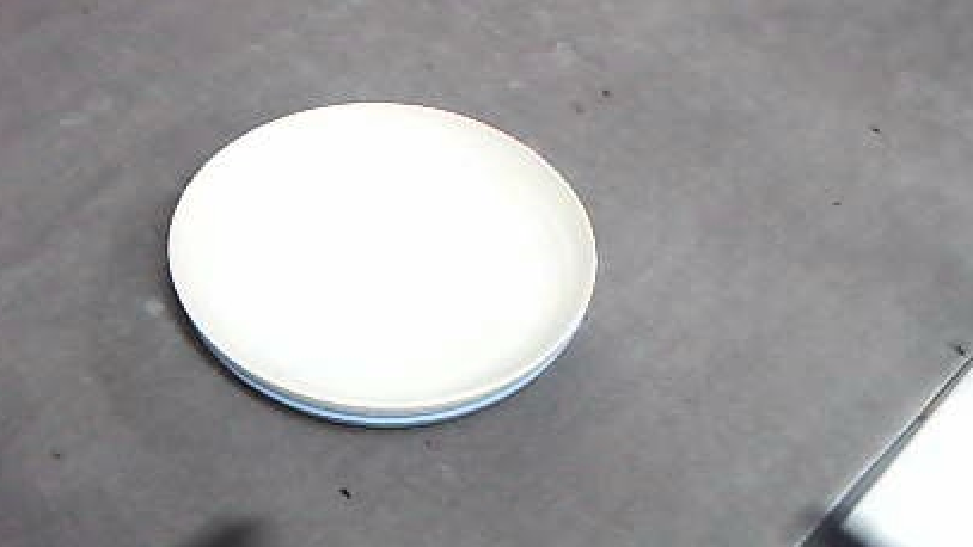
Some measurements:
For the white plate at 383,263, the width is 20.5 centimeters.
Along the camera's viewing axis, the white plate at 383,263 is 54.7 centimeters out.
